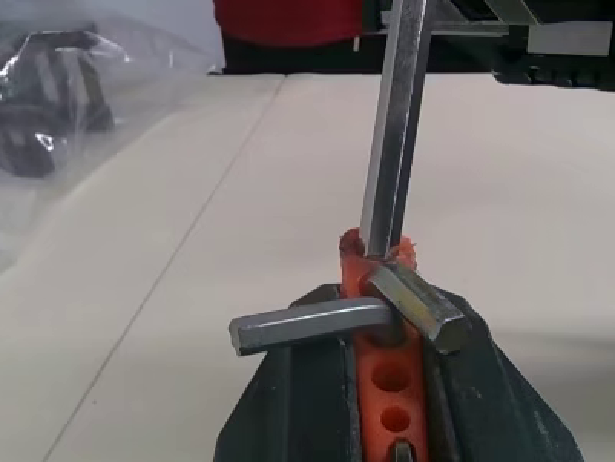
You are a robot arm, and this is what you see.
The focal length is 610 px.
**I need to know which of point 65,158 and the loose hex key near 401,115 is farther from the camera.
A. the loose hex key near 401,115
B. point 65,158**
B

